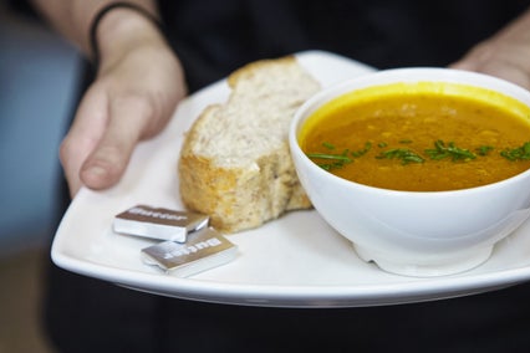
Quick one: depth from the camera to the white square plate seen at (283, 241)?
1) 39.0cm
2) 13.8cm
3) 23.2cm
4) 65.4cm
4) 65.4cm

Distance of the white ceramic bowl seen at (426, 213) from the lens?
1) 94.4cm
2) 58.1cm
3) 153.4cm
2) 58.1cm

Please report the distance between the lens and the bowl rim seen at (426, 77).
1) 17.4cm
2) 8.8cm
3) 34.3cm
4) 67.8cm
4) 67.8cm

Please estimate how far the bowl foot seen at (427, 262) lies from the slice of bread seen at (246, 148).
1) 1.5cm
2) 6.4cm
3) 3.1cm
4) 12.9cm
4) 12.9cm

